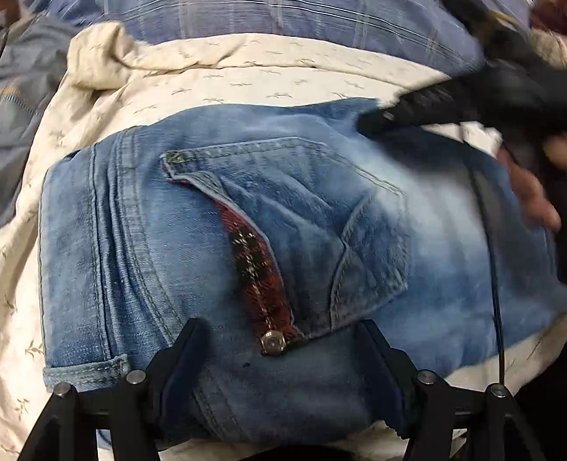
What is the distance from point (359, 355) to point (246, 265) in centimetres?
6.0

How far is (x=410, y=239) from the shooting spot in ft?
0.476

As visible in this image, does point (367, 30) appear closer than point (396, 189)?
No

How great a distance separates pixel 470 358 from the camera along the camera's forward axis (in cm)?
11.6

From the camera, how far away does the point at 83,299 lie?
9.3cm

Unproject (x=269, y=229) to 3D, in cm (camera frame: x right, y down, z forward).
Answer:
(-0.6, 0.0, 12.0)

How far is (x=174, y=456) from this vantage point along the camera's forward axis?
0.085 meters

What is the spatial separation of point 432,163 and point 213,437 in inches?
9.15

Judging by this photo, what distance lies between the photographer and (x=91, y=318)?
0.293 ft

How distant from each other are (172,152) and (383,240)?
0.401 feet

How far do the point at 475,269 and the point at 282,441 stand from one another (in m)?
0.154

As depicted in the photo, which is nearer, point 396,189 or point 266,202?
point 266,202

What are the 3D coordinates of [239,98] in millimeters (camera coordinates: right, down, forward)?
(-43, -134, 247)

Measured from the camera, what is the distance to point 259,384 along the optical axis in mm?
92

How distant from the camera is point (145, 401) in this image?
5.9 cm

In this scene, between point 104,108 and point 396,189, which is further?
point 104,108

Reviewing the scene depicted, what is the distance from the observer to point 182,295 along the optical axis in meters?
0.099

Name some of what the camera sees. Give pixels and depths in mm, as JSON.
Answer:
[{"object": "cream leaf-print sheet", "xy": [236, 70], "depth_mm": 294}]
